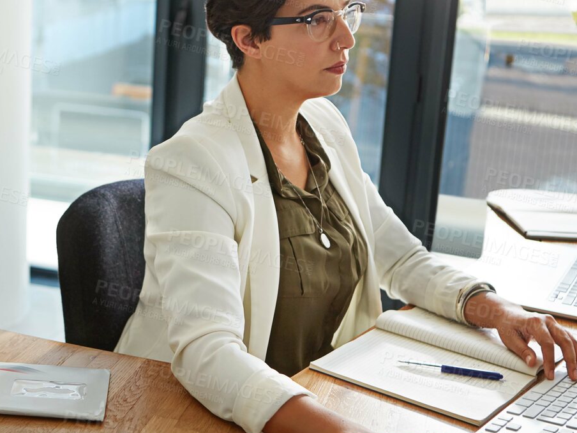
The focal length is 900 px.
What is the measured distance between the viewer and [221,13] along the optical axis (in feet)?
5.79

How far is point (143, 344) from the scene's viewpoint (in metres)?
1.58

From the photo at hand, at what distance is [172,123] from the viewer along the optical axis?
3.50 meters

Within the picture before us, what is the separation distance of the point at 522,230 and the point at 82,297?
113cm

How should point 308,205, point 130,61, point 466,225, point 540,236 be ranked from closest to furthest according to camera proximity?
point 308,205 → point 540,236 → point 466,225 → point 130,61

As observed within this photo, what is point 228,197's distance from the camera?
4.94ft

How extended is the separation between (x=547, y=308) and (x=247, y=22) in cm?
79

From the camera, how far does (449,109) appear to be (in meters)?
3.19

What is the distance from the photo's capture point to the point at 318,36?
5.61ft

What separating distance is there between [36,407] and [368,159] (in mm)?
2300

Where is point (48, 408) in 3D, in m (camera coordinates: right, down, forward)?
(-0.32, 0.26, 1.18)

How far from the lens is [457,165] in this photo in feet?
10.7

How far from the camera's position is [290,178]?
1.78 metres

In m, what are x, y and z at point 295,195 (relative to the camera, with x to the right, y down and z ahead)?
(0.01, -0.04, 1.72)

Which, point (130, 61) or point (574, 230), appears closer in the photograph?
point (574, 230)

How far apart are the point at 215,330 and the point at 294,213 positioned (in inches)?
18.0

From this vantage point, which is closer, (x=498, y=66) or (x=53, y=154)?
(x=498, y=66)

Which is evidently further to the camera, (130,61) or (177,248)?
(130,61)

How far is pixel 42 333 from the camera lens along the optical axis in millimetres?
3342

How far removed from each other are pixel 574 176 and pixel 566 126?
0.60 ft

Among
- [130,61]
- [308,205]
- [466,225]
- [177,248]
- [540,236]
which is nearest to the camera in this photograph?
[177,248]

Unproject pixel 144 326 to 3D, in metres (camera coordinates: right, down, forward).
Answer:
(-0.25, 0.19, 1.57)

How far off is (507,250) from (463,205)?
1.10m
